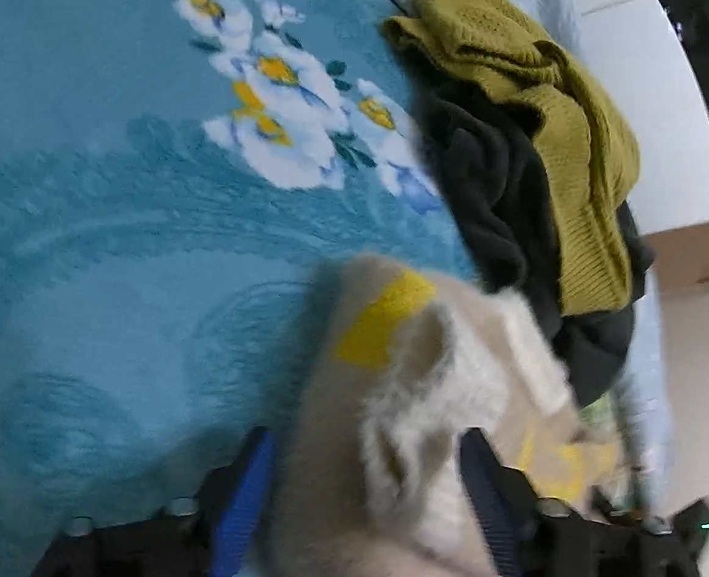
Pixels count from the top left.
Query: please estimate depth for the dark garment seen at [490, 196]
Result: 26.1 cm
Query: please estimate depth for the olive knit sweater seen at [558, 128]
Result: 24.1 cm
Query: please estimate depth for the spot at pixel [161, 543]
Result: 5.8 cm
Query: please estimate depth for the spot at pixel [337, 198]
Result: 20.9 cm
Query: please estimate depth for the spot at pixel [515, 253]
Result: 25.7 cm
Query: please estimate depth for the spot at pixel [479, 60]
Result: 25.0 cm
